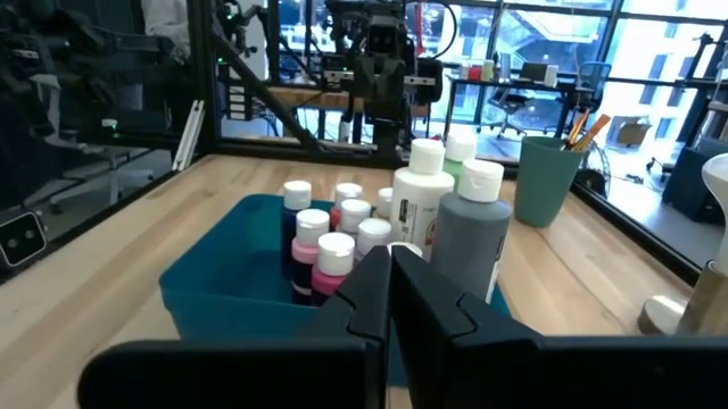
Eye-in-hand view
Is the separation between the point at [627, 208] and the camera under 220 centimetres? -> No
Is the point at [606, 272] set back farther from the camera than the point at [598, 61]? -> No
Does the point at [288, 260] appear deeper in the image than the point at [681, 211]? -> No
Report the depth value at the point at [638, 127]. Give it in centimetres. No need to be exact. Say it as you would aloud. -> Four hundred fifty-four centimetres
